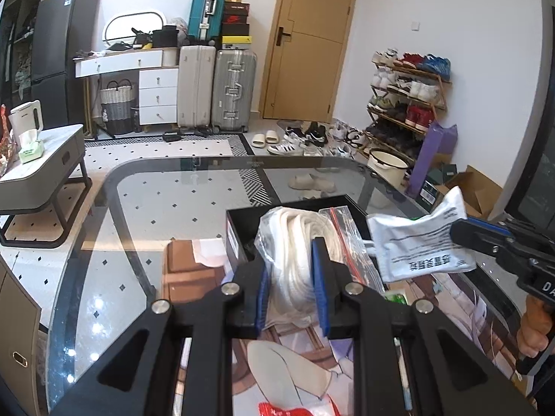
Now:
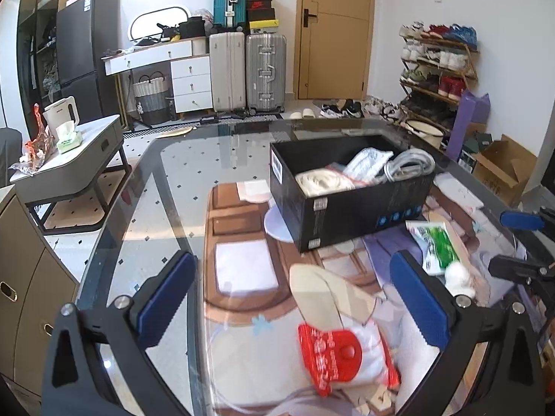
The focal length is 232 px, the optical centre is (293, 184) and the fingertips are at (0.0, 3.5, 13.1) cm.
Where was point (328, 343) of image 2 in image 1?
out of view
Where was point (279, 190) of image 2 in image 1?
[235, 261]
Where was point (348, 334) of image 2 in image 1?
[305, 412]
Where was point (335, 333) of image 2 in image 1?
[293, 412]
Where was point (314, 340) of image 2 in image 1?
out of view
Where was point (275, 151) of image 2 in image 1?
[231, 221]
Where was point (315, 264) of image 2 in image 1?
[272, 341]
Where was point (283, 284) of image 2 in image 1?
[242, 360]
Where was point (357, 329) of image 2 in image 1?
[313, 407]
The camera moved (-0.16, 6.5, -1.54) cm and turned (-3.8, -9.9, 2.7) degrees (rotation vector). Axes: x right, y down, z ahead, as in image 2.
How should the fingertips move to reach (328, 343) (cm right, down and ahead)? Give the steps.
In image 1: out of view, so can't triangulate
Depth by eye ≈ 13.3 cm
Right of the camera ≈ 2.4 cm
Down from the camera ≈ 11.1 cm
From the fingertips = (right, down, depth) - fingertips = (2.4, 11.1, 13.3) - (0.0, 3.5, 13.1) = (2.4, 7.6, 0.2) cm
Between the fingers? no
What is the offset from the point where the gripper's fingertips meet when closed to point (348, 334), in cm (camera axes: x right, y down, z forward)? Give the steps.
In image 1: (305, 412)
Lens distortion: too large to triangulate
Depth by eye ≈ 14.0 cm
Right of the camera ≈ 4.0 cm
Down from the camera ≈ 10.9 cm
From the fingertips = (right, down, depth) - fingertips = (4.0, 10.9, 14.0) - (0.0, 3.5, 13.1) = (4.0, 7.4, 0.9) cm
Between the fingers? no
